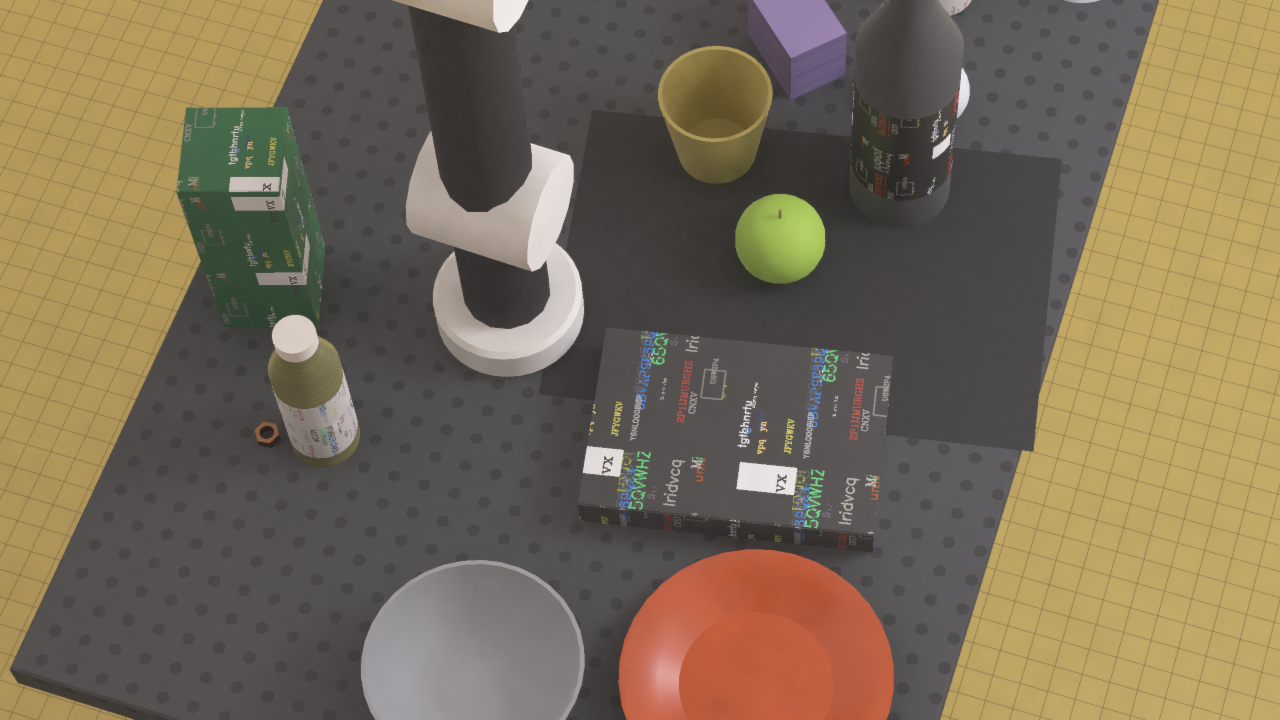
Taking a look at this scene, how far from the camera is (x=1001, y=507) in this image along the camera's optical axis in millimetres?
2023

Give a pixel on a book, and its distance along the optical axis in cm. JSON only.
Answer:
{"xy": [737, 439], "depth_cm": 202.5}

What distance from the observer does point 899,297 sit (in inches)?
82.92

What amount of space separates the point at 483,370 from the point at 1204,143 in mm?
1430

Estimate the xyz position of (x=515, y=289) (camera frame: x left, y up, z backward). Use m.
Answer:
(0.089, 0.050, -2.021)

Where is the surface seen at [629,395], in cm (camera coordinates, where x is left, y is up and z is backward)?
(0.8, -2.6, -204.5)

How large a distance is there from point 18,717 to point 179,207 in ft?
2.092

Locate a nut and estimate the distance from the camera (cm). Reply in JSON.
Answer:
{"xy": [265, 428], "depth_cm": 207.2}

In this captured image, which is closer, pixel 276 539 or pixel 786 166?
pixel 276 539

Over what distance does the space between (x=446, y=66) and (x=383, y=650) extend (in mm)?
430

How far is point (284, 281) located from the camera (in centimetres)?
205.5

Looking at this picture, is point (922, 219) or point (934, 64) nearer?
point (934, 64)

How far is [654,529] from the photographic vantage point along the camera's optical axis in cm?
202.5

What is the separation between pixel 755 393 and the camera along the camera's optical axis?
204.2 cm

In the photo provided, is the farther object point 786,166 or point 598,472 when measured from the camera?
point 786,166

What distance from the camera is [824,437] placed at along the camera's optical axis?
2022 millimetres

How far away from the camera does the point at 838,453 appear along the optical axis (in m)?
2.016

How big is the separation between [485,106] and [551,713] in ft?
1.395

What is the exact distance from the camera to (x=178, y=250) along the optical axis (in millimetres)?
3253
